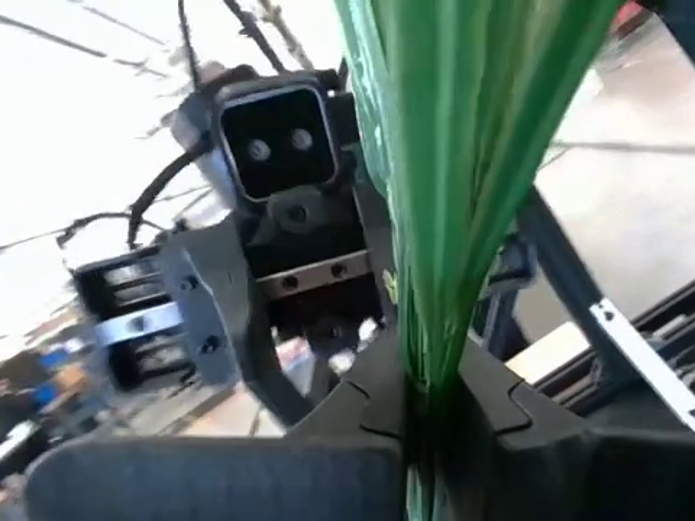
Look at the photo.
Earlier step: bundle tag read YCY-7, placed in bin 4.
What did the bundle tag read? YCY-7
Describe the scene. Dark gripper jaws hold a glossy, streaky bundle in green. Behind it is a black mechanical assembly with a two-lens device, cables and metal strips. The background is bright and blurry, with clutter at the lower left.
Depth ordering question: the spot at (x=400, y=141) in front of the spot at (x=170, y=352) relative to the camera? Yes.
Given the spot at (x=193, y=132) and the bundled green stems at (x=422, y=368), return the one farther from the camera. spot at (x=193, y=132)
How far into the scene is the spot at (x=587, y=319), counting from the camera in millimeters? Just the number. 511
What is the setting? A bright, cluttered workspace
Estimate the distance from the camera to the spot at (x=452, y=408). [millimeters] Just the number. 78
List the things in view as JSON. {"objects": ["green bundle", "black gripper jaws", "black device with two round lenses", "black cables", "metal strips with screws", "blurry background clutter"]}
